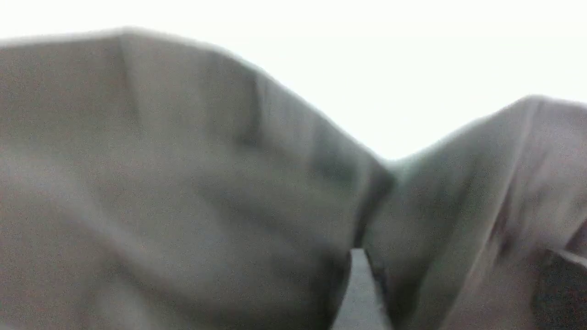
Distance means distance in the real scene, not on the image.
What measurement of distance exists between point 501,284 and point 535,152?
5.6cm

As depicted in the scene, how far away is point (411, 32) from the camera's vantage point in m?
0.179

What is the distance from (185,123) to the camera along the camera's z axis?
0.203 m

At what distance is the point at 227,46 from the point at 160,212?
8.5 centimetres

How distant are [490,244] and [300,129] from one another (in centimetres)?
9.4

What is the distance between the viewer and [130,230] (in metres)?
0.196

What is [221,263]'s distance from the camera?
0.613ft

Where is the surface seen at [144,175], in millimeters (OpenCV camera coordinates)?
(-76, 2, 202)

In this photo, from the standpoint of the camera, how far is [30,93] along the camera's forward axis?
207 millimetres

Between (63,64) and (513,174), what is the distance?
215 mm

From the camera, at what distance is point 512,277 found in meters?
0.171

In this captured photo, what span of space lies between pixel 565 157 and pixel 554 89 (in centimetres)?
2.9

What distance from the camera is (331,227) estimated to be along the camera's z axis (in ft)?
0.605

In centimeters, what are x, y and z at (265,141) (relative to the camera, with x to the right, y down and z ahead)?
(-1.7, -1.4, 19.5)

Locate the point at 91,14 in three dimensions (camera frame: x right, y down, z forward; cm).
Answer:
(-10.5, -7.9, 20.9)

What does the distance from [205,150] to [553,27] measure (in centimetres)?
15.9

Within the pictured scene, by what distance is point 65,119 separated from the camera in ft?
0.682

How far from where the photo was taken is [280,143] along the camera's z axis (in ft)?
0.633
